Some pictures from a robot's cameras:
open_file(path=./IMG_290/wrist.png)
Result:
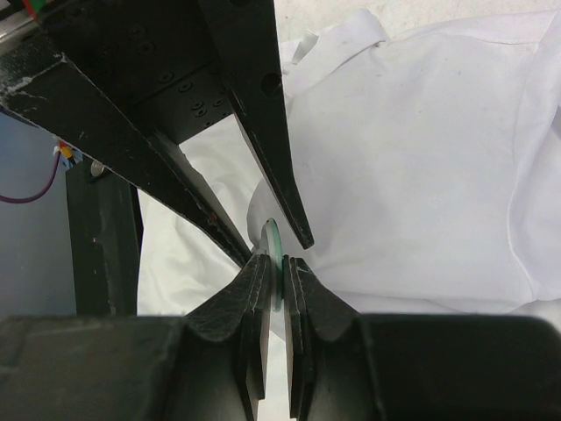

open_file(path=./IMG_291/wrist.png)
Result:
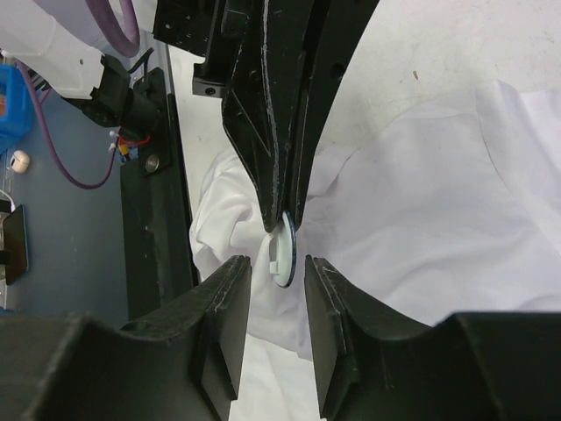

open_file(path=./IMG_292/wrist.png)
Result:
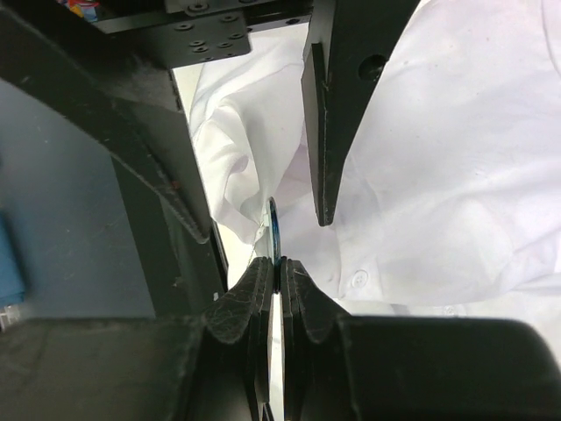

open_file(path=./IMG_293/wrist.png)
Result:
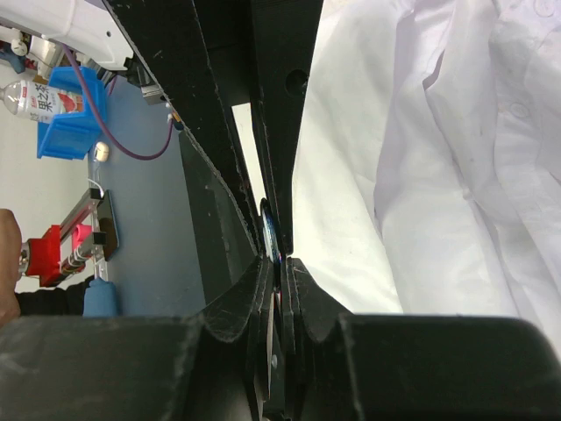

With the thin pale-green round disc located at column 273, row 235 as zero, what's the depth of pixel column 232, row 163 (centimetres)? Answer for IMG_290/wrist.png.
21.9 centimeters
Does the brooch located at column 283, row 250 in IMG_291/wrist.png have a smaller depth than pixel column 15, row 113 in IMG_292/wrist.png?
yes
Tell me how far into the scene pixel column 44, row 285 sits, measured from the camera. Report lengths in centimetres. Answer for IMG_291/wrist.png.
64.8 centimeters
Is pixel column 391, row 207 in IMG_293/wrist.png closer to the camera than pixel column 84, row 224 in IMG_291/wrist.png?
yes
